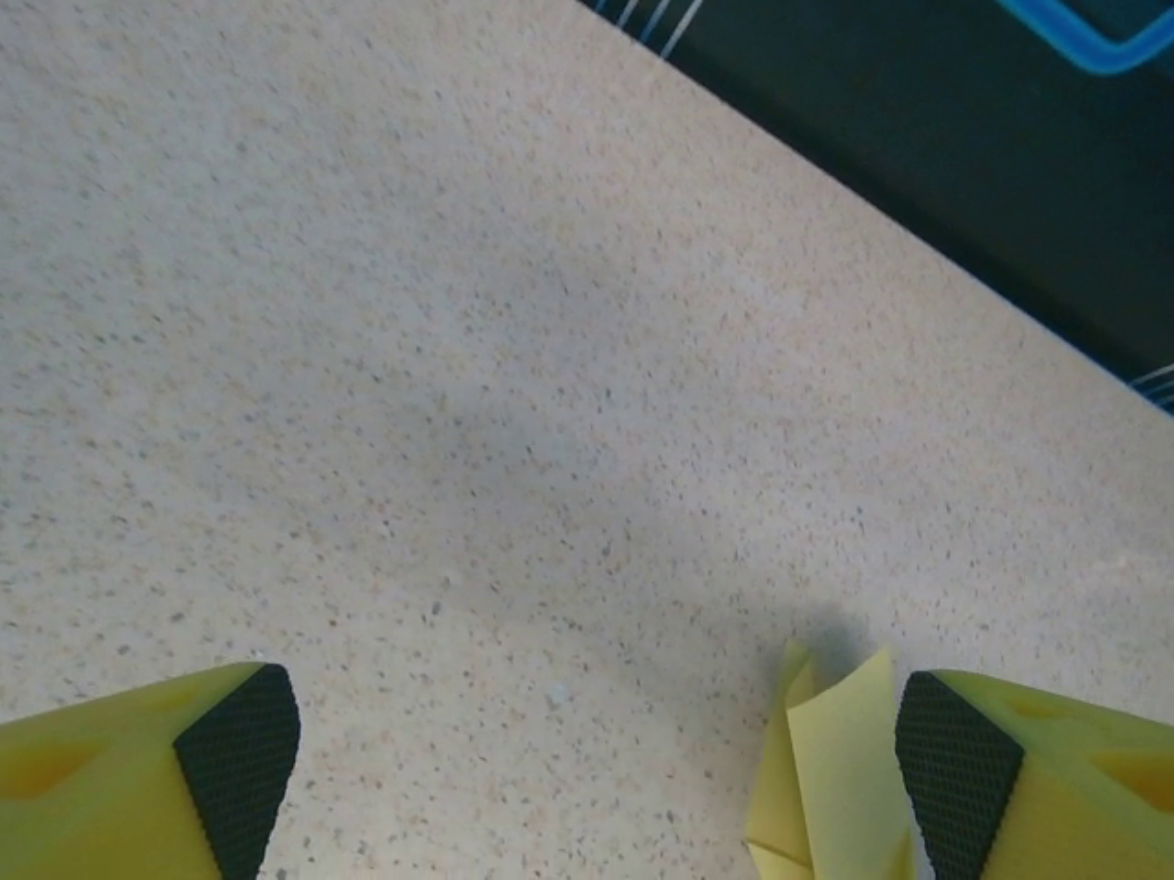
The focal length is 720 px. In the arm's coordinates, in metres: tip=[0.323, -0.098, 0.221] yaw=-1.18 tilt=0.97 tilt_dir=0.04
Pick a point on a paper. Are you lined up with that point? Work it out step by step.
Paper: at (830, 816)
Going straight down, the gripper lands at: (345, 730)
Gap right in the picture ≈ 0.222 m
Gap up in the picture ≈ -0.033 m
Picture right, in the arm's axes = (cos(yaw), sin(yaw)) = (cos(-1.18), sin(-1.18)) = (0.381, -0.925)
Picture up, in the arm's axes = (-sin(yaw), cos(yaw)) = (0.925, 0.381)
Move = gap right · picture right + gap up · picture up = 0.222 · (0.381, -0.925) + (-0.033) · (0.925, 0.381) = (0.054, -0.218) m
Target = tip + move = (0.323, -0.098) + (0.054, -0.218) = (0.377, -0.316) m
Length of the move = √(0.054² + (-0.218)²) = 0.225 m
Lined up (within 0.02 m)? 0.225 ≥ 0.02, so no
